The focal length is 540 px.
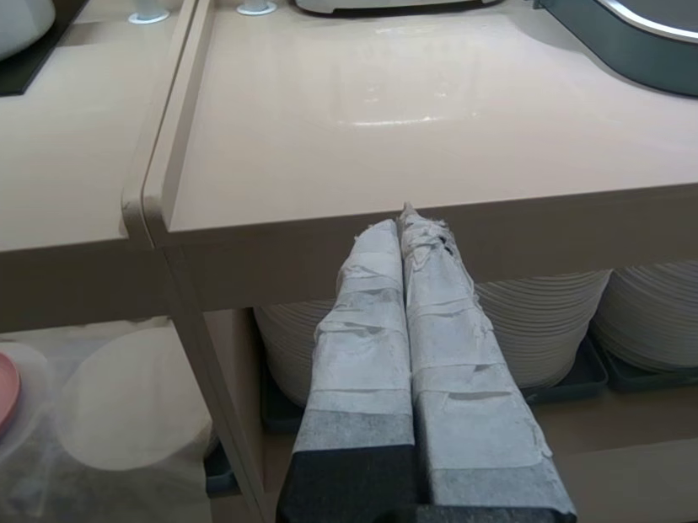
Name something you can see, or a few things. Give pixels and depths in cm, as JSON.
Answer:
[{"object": "white plate stacks", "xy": [691, 312], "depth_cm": 75.3}]

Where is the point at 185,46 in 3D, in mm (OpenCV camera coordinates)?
(-189, -248, 629)

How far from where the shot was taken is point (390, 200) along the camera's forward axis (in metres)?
0.437

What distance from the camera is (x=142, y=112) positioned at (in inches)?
22.26

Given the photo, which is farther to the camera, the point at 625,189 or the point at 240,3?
the point at 240,3

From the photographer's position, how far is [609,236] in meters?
0.471

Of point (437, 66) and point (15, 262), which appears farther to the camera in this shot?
point (437, 66)

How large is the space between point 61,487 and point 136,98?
0.527m

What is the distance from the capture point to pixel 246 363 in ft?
2.364

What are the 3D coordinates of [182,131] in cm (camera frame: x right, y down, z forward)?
(-15.4, -12.0, 50.6)

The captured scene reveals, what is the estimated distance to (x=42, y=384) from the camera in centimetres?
81.8

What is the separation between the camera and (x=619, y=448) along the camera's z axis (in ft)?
2.593

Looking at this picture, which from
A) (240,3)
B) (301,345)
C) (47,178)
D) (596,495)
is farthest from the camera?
(596,495)

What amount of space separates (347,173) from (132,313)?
22.6 centimetres

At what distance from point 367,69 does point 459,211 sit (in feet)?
0.878

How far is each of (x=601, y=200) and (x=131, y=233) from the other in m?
0.373

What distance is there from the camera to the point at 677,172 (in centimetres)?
45.0

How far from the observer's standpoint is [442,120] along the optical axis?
528mm
